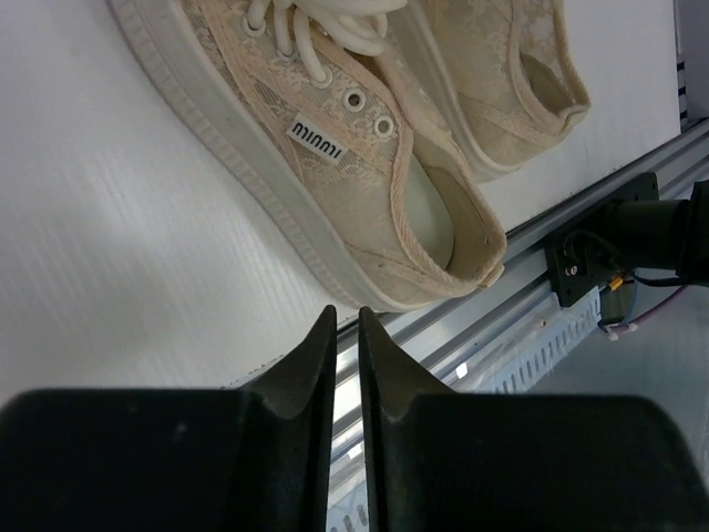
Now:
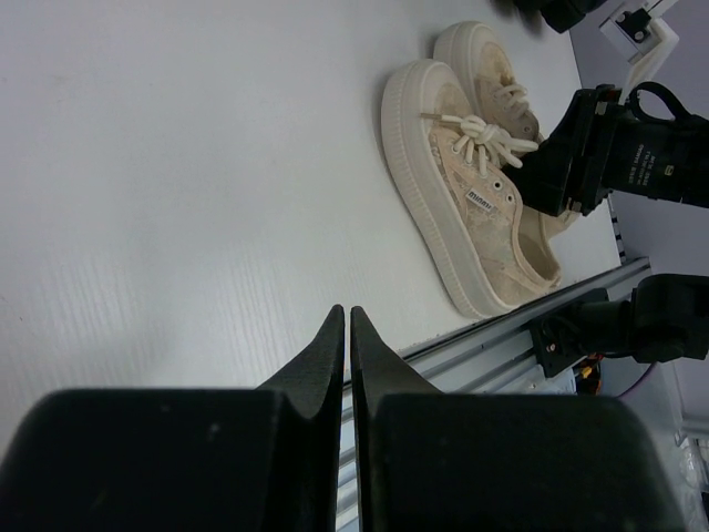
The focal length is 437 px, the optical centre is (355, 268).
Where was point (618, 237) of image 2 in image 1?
[682, 91]
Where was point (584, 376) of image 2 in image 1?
[612, 288]
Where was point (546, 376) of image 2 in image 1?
[562, 305]
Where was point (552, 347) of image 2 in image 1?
[573, 270]
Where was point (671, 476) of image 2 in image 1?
on the gripper
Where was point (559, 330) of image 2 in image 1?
[585, 248]
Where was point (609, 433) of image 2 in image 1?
on the gripper
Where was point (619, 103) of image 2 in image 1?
out of view
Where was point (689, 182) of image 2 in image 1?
moved
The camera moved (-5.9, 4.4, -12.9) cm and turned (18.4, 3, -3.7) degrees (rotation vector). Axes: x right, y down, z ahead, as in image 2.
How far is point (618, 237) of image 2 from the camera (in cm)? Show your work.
Same point in image 1: (682, 91)
Lens distortion: small
Corrected for the turn = (682, 91) rotated by (-18.4, -3, 3.7) degrees = (634, 262)
Shift in y = 262 − 237 = 25 px
Pixels from centre = 262 − 268 = -6 px
Depth = (focal length × move down − pixels from centre × move ahead) / shift = (437 × 4.4 − (-6) × (-12.9)) / 25 = (1922.8 − 77.4) / 25 = 1845.4 / 25 = 73.8 cm
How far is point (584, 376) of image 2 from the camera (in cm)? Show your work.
Same point in image 1: (612, 288)
Lens distortion: small
Corrected for the turn = (612, 288) rotated by (-18.4, -3, 3.7) degrees = (593, 450)
Shift in y = 450 − 376 = 74 px
Pixels from centre = 450 − 268 = 182 px
Depth = (focal length × move down − pixels from centre × move ahead) / shift = (437 × 4.4 − 182 × (-12.9)) / 74 = (1922.8 − (-2347.8)) / 74 = 4270.6 / 74 = 57.7 cm
